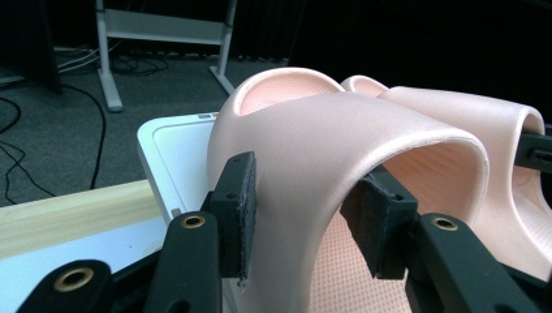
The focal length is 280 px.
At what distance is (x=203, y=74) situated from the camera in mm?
2075

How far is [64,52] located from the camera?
1748 mm

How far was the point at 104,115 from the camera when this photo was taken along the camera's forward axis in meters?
1.46

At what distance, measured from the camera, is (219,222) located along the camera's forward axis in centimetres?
7.2

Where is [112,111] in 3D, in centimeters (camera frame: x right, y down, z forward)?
(-86.2, -23.6, 149.3)

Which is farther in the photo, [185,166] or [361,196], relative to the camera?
[185,166]

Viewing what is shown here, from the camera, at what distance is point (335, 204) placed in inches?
3.11

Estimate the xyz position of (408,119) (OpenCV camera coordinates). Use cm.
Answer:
(4.4, -1.2, 9.3)

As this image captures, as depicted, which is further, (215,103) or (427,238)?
(215,103)

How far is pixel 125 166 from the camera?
1.26m

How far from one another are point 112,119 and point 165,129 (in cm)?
147.6

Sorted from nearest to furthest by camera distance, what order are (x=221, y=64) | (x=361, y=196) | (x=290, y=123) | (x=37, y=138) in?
(x=361, y=196)
(x=290, y=123)
(x=37, y=138)
(x=221, y=64)

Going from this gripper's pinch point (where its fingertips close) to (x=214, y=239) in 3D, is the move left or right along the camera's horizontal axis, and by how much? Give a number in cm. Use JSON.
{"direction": "left", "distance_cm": 2.4}

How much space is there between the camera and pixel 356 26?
1474mm

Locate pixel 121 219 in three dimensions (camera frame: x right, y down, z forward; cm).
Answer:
(-18.7, 7.8, 34.3)

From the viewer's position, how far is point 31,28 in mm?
1130

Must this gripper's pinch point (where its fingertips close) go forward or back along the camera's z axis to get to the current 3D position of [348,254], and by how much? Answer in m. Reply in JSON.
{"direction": "forward", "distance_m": 0.037}

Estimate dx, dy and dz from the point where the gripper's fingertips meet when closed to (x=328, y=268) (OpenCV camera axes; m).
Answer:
(0.016, 0.049, 0.028)

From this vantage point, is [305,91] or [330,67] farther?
[330,67]

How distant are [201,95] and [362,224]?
74.52 inches

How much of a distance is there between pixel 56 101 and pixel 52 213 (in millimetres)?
1453

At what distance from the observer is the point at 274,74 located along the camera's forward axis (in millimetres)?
186

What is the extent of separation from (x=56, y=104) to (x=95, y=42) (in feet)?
1.96

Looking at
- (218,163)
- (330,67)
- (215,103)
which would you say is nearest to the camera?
(218,163)

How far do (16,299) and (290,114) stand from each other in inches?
11.60

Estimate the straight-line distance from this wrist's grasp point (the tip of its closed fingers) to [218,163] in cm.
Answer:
5.4

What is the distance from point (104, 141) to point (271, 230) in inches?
58.30
